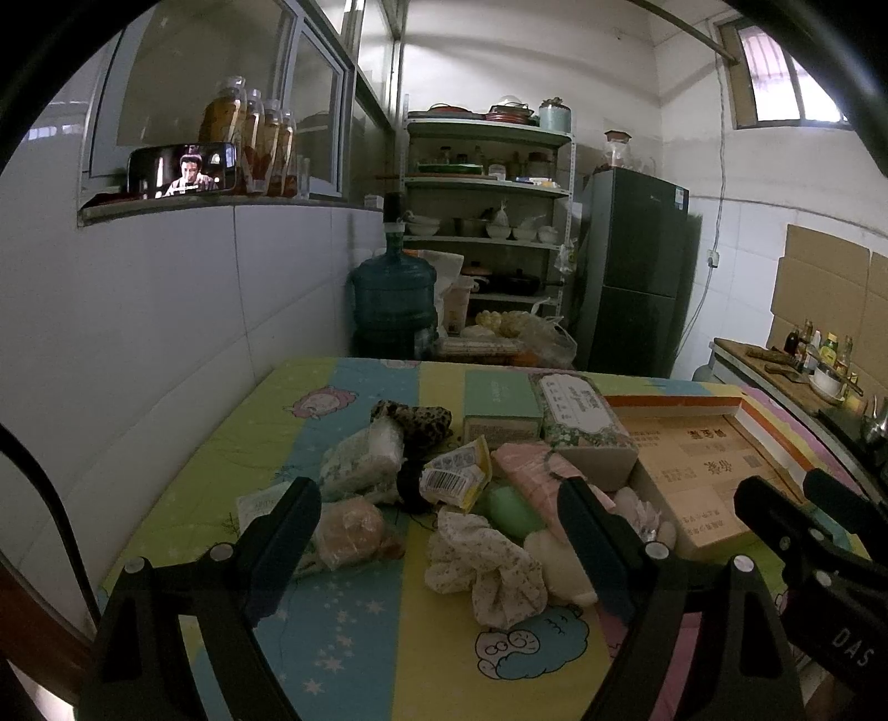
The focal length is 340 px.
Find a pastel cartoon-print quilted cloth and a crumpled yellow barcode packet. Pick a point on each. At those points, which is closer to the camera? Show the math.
Pastel cartoon-print quilted cloth: at (356, 638), depth ≈ 16.2 cm
Crumpled yellow barcode packet: at (455, 477), depth ≈ 23.4 cm
Comparison: 16.2 < 23.4
Answer: pastel cartoon-print quilted cloth
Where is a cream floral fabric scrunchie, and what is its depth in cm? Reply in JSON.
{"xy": [489, 572], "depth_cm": 17.5}
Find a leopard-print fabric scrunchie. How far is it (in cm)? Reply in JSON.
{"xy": [414, 419], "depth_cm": 28.1}
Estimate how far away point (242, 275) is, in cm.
41.0
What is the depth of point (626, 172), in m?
1.402
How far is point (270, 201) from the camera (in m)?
0.447
